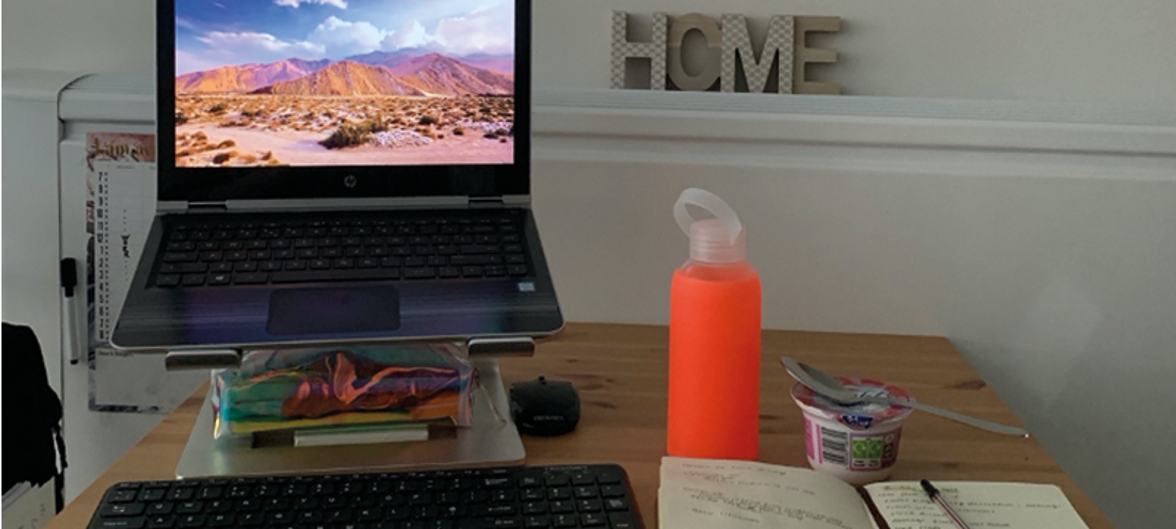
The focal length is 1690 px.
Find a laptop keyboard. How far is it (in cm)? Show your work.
Location: (341, 250)
Endpoints: (159, 256), (524, 244)
Span in pixels = sqrt((524 - 159)^2 + (256 - 244)^2) = 365 px
Real span: about 28.6 cm
Distance = focal length * real span / span in pixels = 1690 * 28.6 / 365 = 132.4 cm
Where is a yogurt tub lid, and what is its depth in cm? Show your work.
Location: (859, 409)
Endpoints: (793, 398), (910, 410)
Span in pixels = sqrt((910 - 793)^2 + (410 - 398)^2) = 118 px
Real span: about 8.3 cm
Distance = focal length * real span / span in pixels = 1690 * 8.3 / 118 = 118.9 cm
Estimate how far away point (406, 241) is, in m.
1.346
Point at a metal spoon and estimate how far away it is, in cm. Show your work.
Location: (848, 396)
Endpoints: (784, 366), (1028, 434)
Span in pixels = sqrt((1028 - 784)^2 + (434 - 366)^2) = 253 px
Real span: about 18.5 cm
Distance = focal length * real span / span in pixels = 1690 * 18.5 / 253 = 123.6 cm
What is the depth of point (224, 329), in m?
1.220
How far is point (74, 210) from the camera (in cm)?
160.1
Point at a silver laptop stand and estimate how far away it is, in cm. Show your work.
Location: (378, 456)
Endpoints: (175, 470), (516, 429)
Span in pixels = sqrt((516 - 175)^2 + (470 - 429)^2) = 343 px
Real span: about 24.7 cm
Distance = focal length * real span / span in pixels = 1690 * 24.7 / 343 = 121.7 cm
